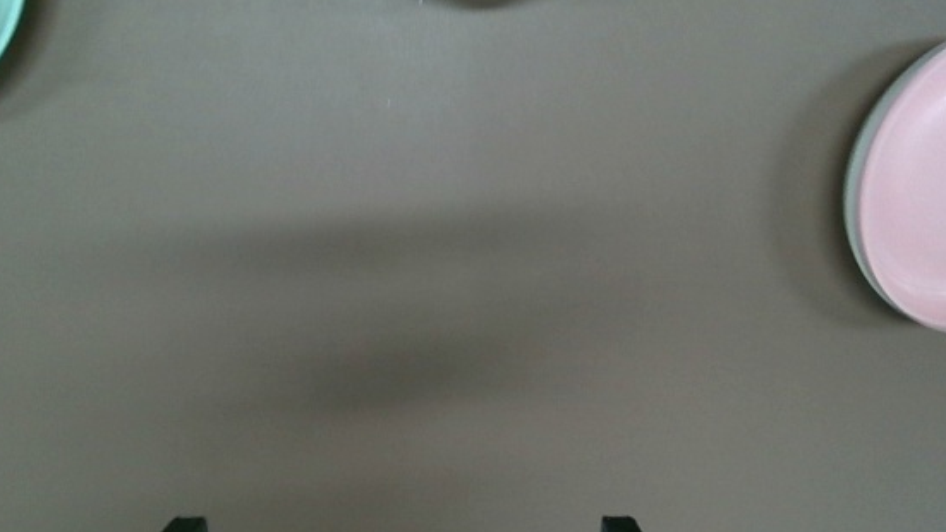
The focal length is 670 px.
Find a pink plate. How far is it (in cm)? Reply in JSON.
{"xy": [931, 189], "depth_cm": 44.3}
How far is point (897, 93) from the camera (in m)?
0.412
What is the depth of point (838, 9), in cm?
41.5
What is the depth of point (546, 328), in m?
0.447
